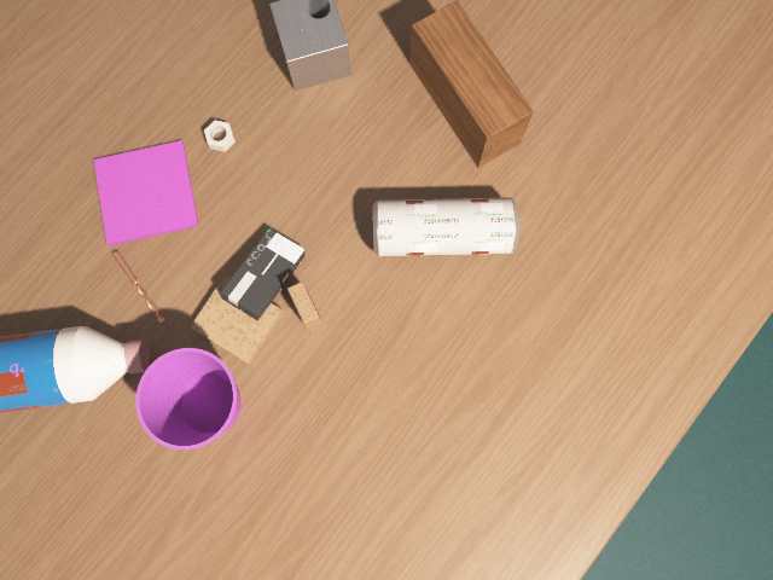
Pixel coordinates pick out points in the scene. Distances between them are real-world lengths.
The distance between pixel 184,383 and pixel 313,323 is 135 mm.
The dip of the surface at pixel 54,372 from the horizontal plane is 17 degrees.
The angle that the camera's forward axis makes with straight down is 12 degrees.
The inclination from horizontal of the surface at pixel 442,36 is 0 degrees.
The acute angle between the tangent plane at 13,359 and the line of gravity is 79 degrees.
